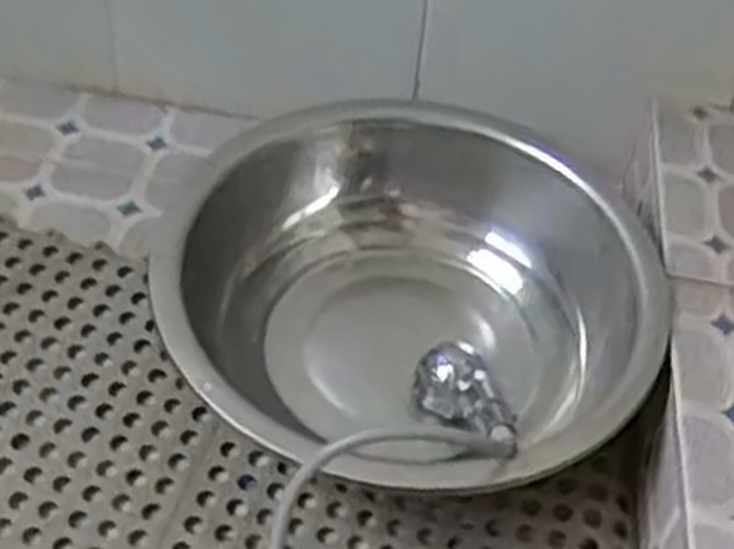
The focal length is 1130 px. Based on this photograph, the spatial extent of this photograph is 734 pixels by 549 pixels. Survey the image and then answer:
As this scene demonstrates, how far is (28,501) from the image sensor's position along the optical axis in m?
0.72

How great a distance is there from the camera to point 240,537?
2.327ft

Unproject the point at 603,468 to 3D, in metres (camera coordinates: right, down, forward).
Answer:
(0.156, 0.128, 0.735)

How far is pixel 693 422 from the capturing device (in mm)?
668

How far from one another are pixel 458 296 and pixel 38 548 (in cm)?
34.8

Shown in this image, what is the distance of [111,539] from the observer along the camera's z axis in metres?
0.70

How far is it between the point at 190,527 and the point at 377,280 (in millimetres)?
244

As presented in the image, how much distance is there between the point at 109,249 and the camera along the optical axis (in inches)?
34.66

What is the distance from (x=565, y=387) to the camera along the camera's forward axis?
0.76 metres

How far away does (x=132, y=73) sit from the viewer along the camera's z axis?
1016 millimetres

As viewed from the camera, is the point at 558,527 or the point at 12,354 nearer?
the point at 558,527

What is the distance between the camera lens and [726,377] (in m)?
0.70

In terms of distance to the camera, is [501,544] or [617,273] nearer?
[501,544]

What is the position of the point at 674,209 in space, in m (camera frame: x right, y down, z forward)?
(0.223, -0.047, 0.811)

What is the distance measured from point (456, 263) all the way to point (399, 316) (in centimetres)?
6.5

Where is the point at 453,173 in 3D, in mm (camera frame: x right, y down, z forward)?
(67, -78, 868)

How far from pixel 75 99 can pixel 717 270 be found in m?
0.57

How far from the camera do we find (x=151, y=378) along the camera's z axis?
31.41 inches

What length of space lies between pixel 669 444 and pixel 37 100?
0.64m

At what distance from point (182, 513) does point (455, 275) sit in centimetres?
27.8

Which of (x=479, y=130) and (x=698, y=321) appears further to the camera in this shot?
(x=479, y=130)
